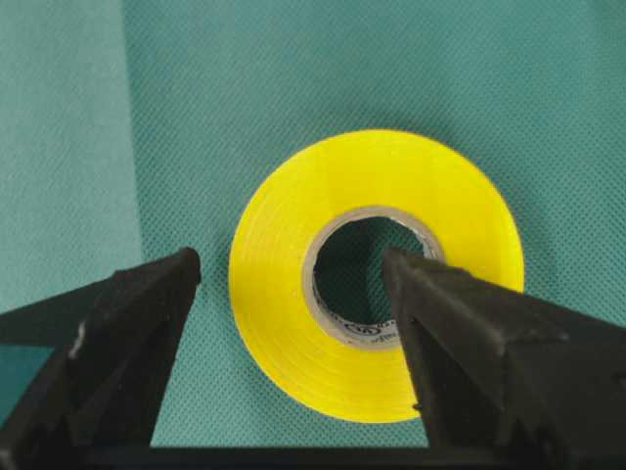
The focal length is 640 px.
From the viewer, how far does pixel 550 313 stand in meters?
0.104

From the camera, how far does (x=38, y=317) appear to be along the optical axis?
0.100 metres

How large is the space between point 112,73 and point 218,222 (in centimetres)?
5.0

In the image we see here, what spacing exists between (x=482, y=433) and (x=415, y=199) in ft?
0.198

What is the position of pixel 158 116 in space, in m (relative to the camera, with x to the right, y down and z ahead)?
(-0.041, -0.035, 0.174)

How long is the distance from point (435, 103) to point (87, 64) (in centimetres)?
9.6

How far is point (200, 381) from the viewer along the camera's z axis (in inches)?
6.99

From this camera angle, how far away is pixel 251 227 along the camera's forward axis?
0.511 feet

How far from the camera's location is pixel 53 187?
0.579 ft

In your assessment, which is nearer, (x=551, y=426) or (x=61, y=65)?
(x=551, y=426)

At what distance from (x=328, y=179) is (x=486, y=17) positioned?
0.063m

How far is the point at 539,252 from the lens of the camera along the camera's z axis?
17.2 cm

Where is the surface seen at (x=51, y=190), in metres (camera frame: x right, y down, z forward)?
(-0.072, -0.015, 0.177)

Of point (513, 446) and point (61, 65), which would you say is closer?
point (513, 446)

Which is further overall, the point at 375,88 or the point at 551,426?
the point at 375,88

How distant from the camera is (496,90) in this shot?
17.0 centimetres

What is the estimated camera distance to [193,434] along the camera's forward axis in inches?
7.00
